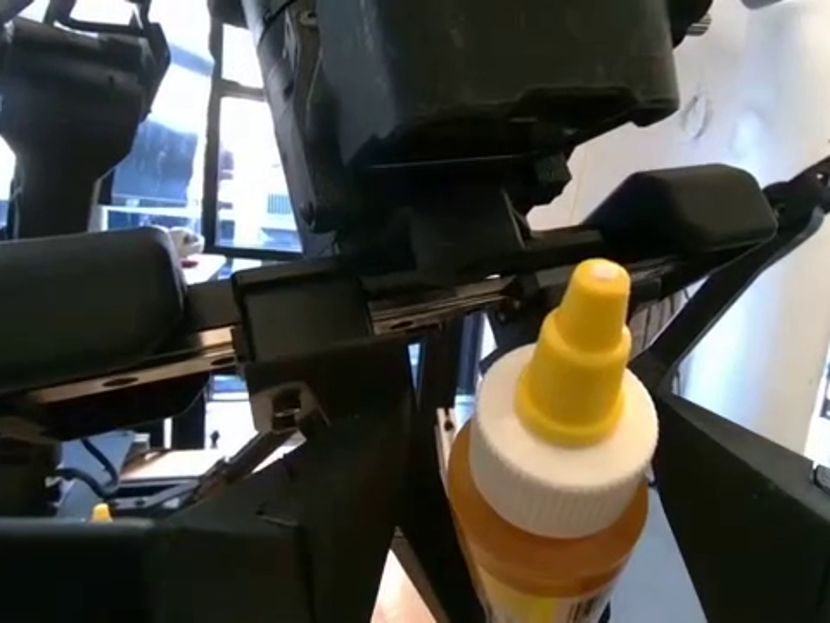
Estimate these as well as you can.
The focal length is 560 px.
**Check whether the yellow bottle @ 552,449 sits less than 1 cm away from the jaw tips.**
no

